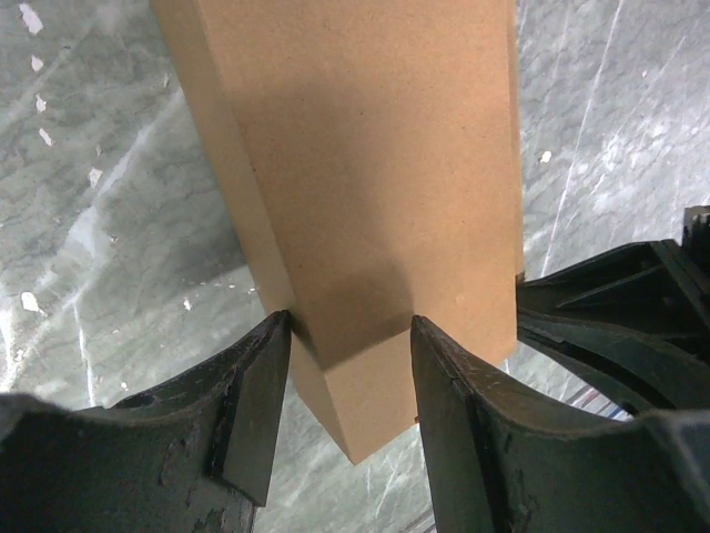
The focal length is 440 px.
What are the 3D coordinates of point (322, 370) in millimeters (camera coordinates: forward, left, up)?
(141, 10, -33)

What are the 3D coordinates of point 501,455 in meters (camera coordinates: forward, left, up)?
(0.067, -0.023, -0.029)

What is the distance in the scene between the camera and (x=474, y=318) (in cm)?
17.3

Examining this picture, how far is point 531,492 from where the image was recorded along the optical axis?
5.8 centimetres

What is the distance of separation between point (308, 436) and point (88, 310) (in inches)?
4.89

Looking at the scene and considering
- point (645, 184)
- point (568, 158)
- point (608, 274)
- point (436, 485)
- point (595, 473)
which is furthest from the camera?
point (645, 184)

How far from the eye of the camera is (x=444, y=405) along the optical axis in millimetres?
101

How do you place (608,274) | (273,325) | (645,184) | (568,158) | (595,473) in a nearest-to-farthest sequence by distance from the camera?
(595,473)
(273,325)
(608,274)
(568,158)
(645,184)

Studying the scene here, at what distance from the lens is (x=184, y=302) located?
0.165 m

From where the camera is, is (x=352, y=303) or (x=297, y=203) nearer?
(x=297, y=203)

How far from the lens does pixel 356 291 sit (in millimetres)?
138

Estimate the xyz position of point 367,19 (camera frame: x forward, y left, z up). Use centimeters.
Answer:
(11.3, -0.4, 6.5)

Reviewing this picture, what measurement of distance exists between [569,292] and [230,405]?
6.86 inches

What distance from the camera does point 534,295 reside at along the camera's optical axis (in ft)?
0.694

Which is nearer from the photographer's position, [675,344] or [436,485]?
[436,485]

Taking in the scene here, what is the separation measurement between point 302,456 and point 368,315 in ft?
0.393

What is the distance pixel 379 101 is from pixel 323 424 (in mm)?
125

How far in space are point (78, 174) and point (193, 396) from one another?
93 millimetres

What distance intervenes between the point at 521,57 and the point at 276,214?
0.554 ft

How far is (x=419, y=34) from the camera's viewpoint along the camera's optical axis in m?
0.122

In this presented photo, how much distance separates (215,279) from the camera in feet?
0.551

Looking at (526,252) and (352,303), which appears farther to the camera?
(526,252)

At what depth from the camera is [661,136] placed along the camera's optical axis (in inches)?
12.22
